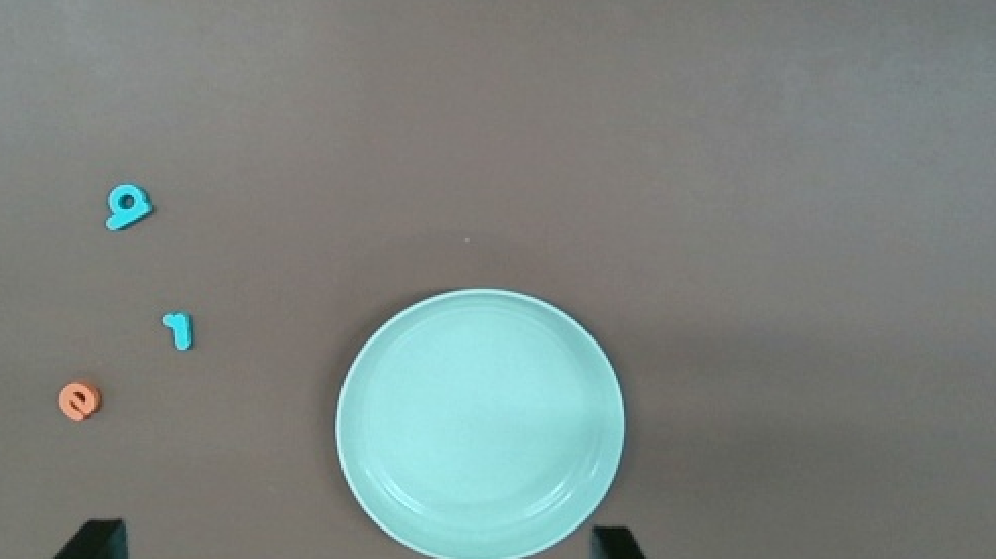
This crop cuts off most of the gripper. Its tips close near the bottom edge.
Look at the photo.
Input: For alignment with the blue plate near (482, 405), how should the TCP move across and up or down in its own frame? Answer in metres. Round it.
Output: The in-plane displacement from the gripper axis to the blue plate near (482, 405) amounts to 0.06 metres to the right and 0.09 metres down.
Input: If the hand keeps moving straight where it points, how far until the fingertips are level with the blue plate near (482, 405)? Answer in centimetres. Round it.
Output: Ignoring sideways offset, the blue plate near (482, 405) is ahead of the fingertips along the approach axis by 39 centimetres.
